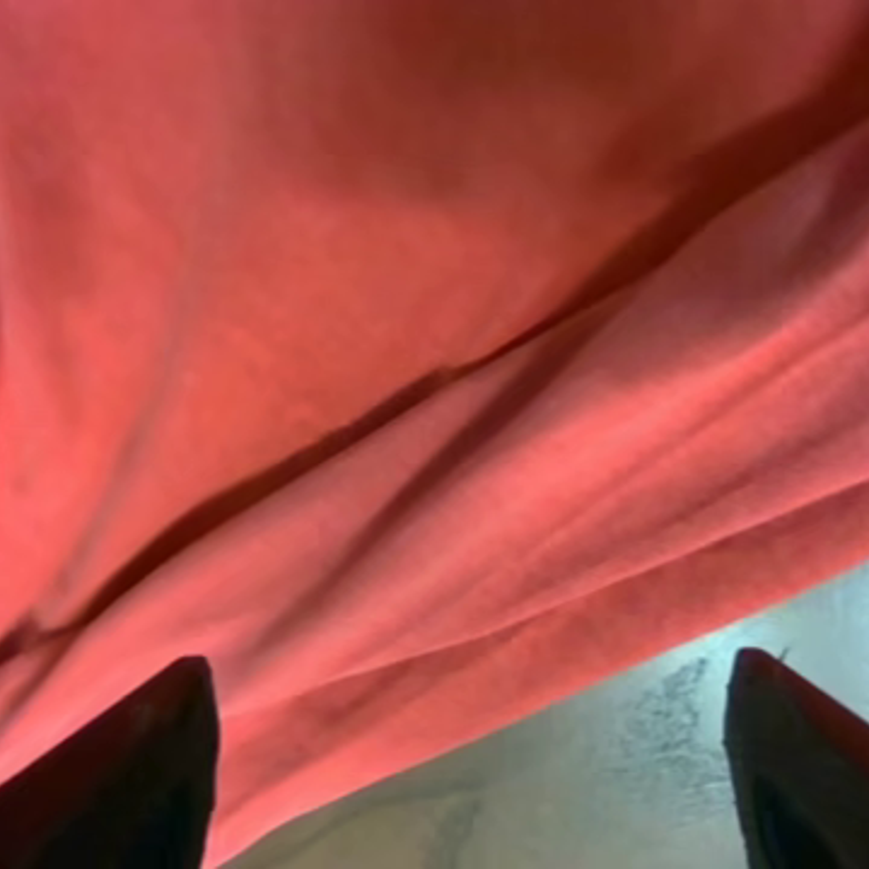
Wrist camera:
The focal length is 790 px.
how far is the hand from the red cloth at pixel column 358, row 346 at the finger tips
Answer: It measures 0.104 m.
